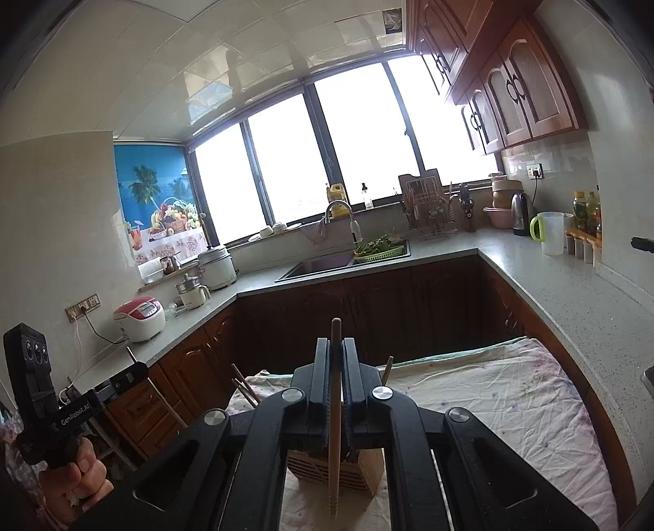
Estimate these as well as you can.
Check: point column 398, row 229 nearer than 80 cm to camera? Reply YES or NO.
NO

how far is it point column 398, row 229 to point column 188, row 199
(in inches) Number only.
75.4

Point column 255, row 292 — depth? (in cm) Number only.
149.2

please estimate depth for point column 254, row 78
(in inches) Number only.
55.5

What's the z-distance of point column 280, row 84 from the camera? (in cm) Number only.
163.3

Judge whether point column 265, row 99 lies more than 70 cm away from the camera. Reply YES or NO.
YES

